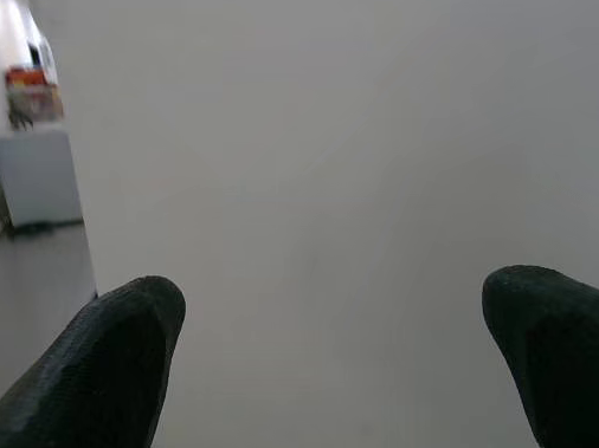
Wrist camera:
1. Along the viewing direction, how far away is the spot at pixel column 562, row 446 (millimetres)?
75 mm
2. So how far away from us is the spot at pixel column 49, row 377 in this picture (millimetres)?
64 mm
3. how far away is the spot at pixel column 532, row 338 from the camera in this shot
Give it in millimetres.
82 mm
